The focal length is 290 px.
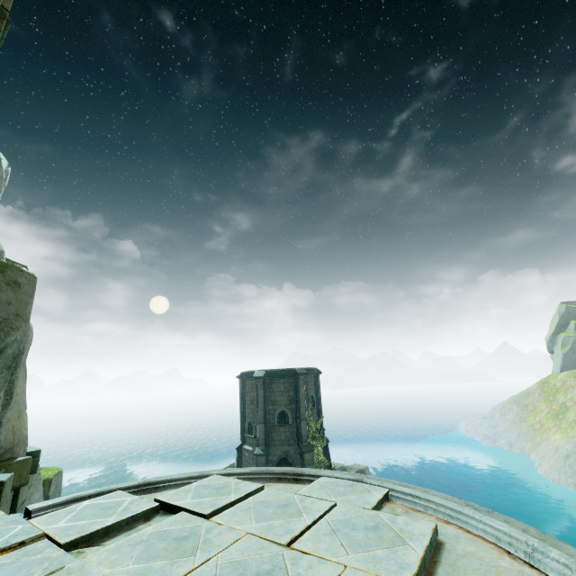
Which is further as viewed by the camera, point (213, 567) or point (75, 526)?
point (75, 526)

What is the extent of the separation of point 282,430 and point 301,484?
20.0 m

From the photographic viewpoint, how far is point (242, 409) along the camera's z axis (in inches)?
960

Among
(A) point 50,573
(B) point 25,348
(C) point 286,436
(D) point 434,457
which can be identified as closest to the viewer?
(A) point 50,573

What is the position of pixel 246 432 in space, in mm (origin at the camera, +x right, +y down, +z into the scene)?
(-3476, 11998, 23922)

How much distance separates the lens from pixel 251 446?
73.6ft

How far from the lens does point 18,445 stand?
6.09 m

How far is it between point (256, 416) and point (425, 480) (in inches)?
1944

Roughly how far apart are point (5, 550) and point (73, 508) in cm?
80

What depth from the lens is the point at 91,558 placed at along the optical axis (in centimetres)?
225

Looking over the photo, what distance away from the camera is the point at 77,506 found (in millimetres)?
3256

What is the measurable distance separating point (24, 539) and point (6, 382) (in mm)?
2113

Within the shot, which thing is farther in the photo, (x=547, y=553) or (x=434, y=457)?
(x=434, y=457)

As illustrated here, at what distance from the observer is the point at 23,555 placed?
240 centimetres

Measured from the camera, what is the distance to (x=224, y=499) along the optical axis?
3.20 metres

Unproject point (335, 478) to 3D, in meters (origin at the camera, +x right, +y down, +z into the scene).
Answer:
(0.62, 2.48, 3.75)

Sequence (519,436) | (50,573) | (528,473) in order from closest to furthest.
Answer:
(50,573) → (528,473) → (519,436)

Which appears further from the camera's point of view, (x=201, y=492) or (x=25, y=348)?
(x=25, y=348)

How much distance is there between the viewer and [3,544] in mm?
2508

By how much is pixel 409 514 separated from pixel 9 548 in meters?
3.60

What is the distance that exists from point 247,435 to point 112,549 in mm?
22791

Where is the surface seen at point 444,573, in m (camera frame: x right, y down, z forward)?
(1.08, 1.97, 1.99)

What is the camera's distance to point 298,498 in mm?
3141
